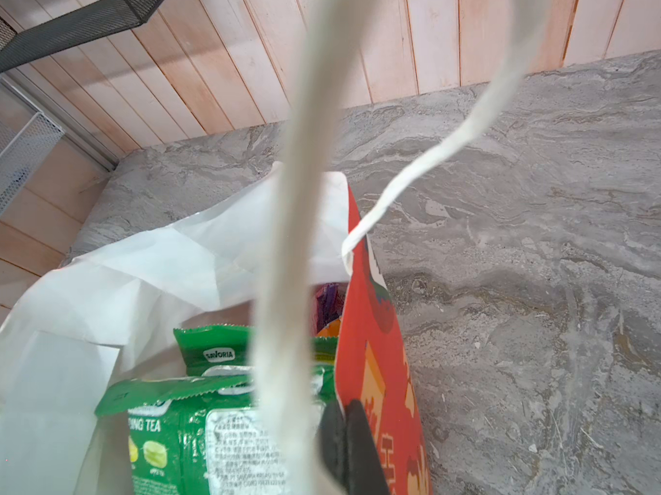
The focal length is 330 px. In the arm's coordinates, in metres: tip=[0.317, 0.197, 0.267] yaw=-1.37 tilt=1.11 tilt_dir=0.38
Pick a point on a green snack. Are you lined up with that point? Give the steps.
Green snack: pixel (206, 464)
Going straight down, the gripper lands at: (432, 458)
Error right in the picture ≈ -0.084 m
Error up in the picture ≈ -0.007 m
Picture right, in the arm's axes = (cos(yaw), sin(yaw)) = (cos(-1.37), sin(-1.37)) = (0.199, -0.980)
Picture up, in the arm's axes = (-sin(yaw), cos(yaw)) = (0.980, 0.199)
Move = error right × picture right + error up × picture up = -0.084 × (0.199, -0.980) + (-0.007) × (0.980, 0.199) = (-0.024, 0.081) m
Target = tip + move = (0.317, 0.197) + (-0.024, 0.081) = (0.293, 0.278) m
Length of the move = √((-0.024)² + 0.081²) = 0.084 m
Lined up (within 0.02 m)? 0.084 ≥ 0.02, so no
